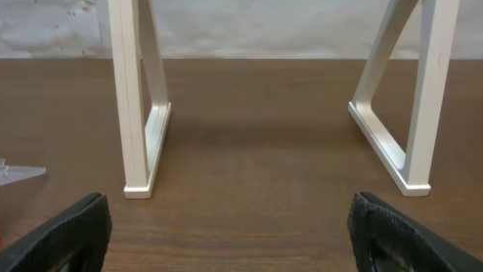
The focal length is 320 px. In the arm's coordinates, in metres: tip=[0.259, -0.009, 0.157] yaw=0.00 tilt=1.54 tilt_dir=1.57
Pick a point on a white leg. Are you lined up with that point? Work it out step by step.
White leg: pixel (408, 165)
Going straight down, the gripper lands: below the image
Gap right in the image ≈ 0.176 m
Gap up in the image ≈ 0.179 m
Image right, in the arm's axes = (cos(yaw), sin(yaw)) = (cos(0.00), sin(0.00)) = (1.000, 0.000)
Image up, in the arm's axes = (-sin(yaw), cos(yaw)) = (0.000, 1.000)
Move = gap right × image right + gap up × image up = 0.176 × (1.000, 0.000) + 0.179 × (0.000, 1.000) = (0.176, 0.179) m
New position = tip + move = (0.259, -0.009) + (0.176, 0.179) = (0.435, 0.170) m
Length of the move = √(0.176² + 0.179²) = 0.251 m
Lined up (within 0.02 m)? 0.251 ≥ 0.02, so no
